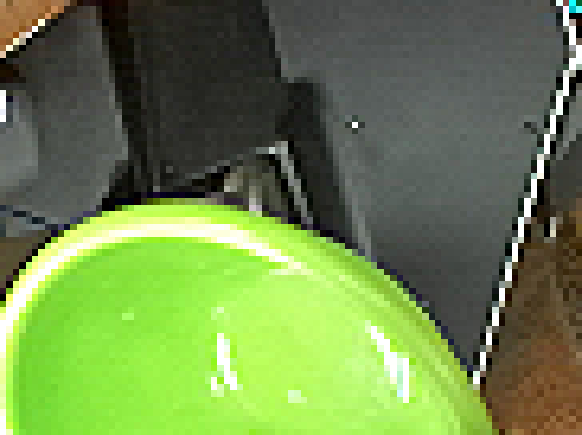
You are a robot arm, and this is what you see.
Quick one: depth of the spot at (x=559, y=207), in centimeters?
44.9 centimeters.
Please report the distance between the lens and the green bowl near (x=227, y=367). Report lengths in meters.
0.163 meters.
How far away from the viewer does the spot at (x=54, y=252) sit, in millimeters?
141 millimeters.
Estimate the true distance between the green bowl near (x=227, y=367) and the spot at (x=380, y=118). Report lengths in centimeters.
36.2 centimeters.
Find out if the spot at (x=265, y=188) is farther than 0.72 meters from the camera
No.
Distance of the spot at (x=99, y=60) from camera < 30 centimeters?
No.
